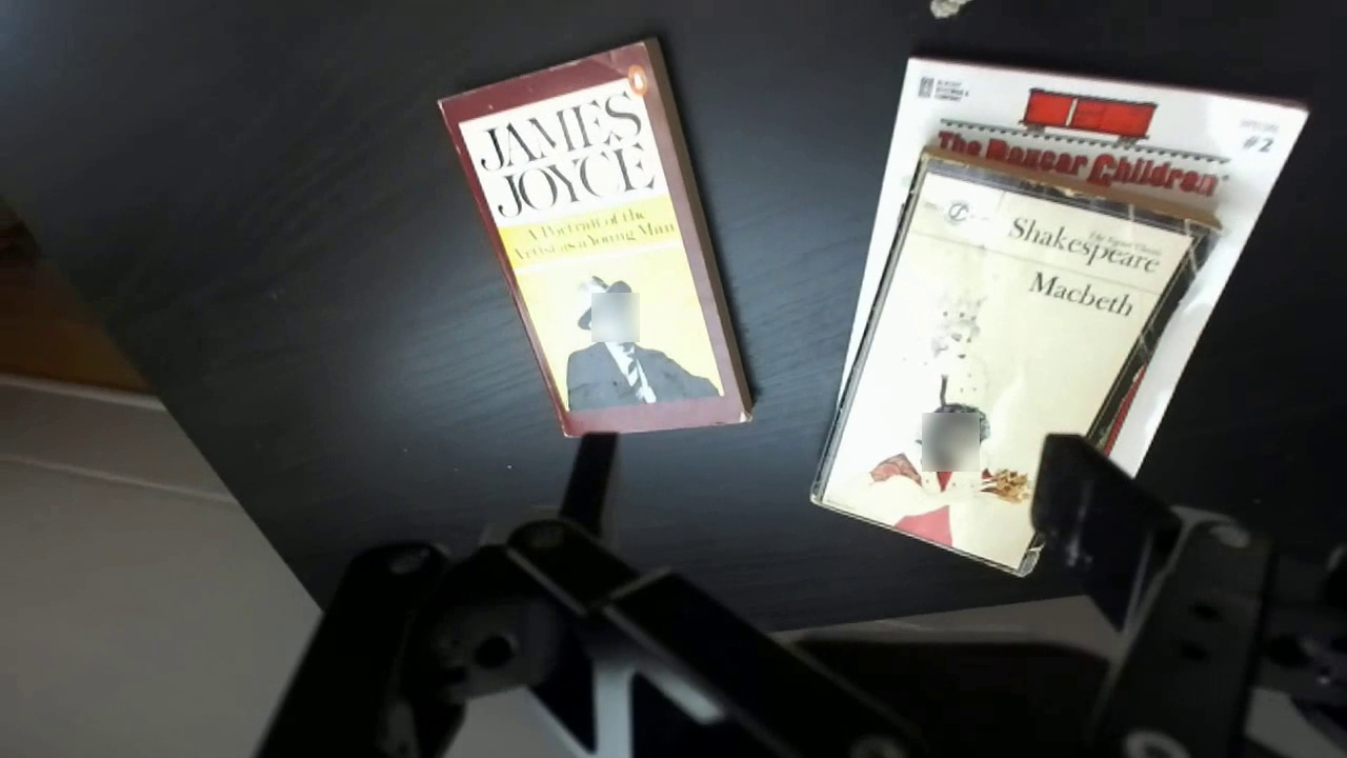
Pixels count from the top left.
**Question:** From the viewpoint of someone facing the lens, which side is the red book at column 568, row 135 on when compared to the cream Macbeth book at column 1045, row 264, right or left?
**Answer:** right

**Question:** Measuring sideways from the cream Macbeth book at column 1045, row 264, which edge of the frame, left or right, could a ruler reach only in the longest distance?
**Answer:** left

**Question:** If a loop walks image rows from top to bottom, which of the cream Macbeth book at column 1045, row 264 or the red book at column 568, row 135 does it hit first?
**Answer:** the red book

